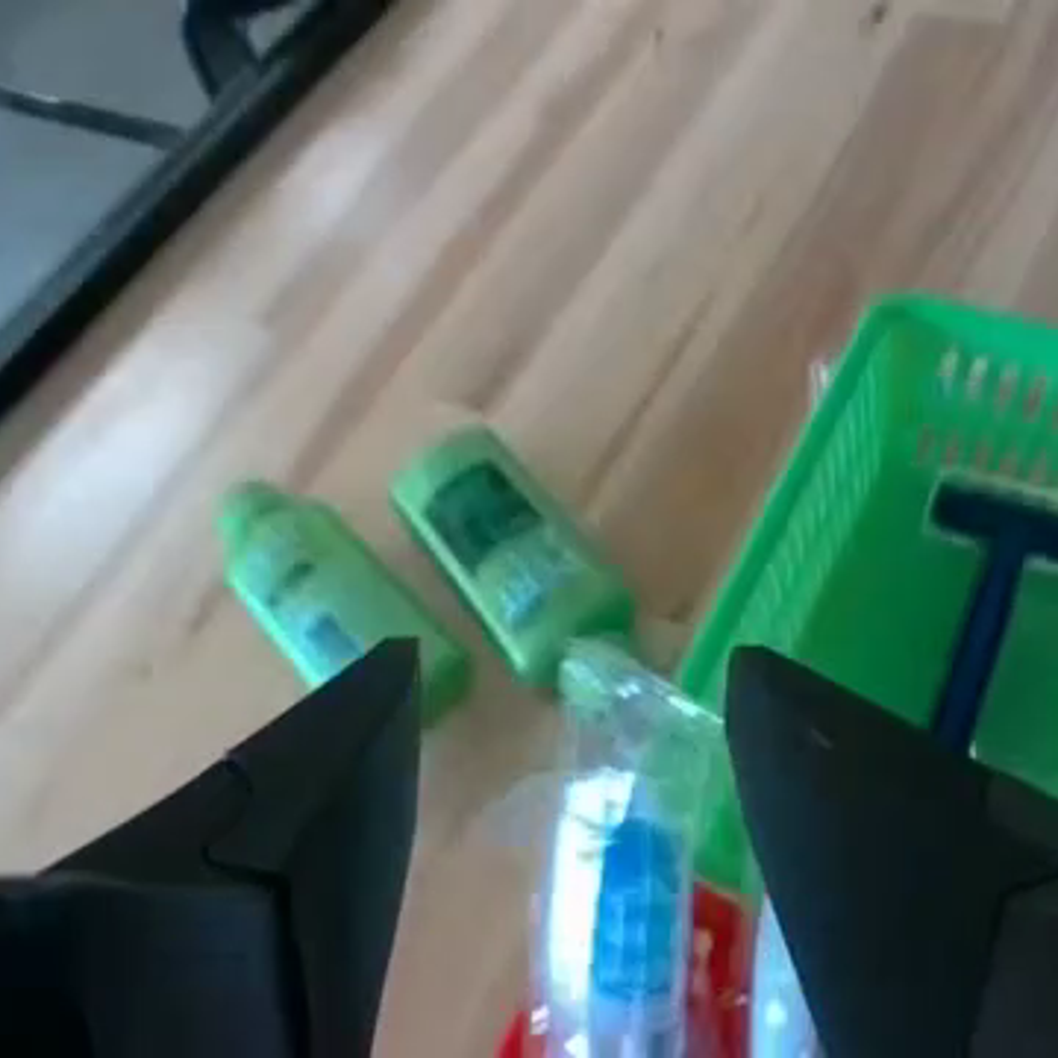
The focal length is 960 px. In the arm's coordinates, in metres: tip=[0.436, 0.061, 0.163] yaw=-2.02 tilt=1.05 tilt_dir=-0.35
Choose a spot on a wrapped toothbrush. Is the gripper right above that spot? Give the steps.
Wrapped toothbrush: at (627, 853)
Where the gripper would land: (605, 854)
Gap right in the image ≈ 0.003 m
Gap up in the image ≈ 0.000 m
Image right, in the arm's axes = (cos(yaw), sin(yaw)) = (cos(-2.02), sin(-2.02)) = (-0.434, -0.901)
Image up, in the arm's axes = (-sin(yaw), cos(yaw)) = (0.901, -0.434)
Move = gap right × image right + gap up × image up = 0.003 × (-0.434, -0.901) + 0.000 × (0.901, -0.434) = (-0.001, -0.003) m
Target = tip + move = (0.436, 0.061) + (-0.001, -0.003) = (0.435, 0.058) m
Distance to move = √((-0.001)² + (-0.003)²) = 0.003 m
Lined up (within 0.02 m)? 0.003 < 0.02, so yes
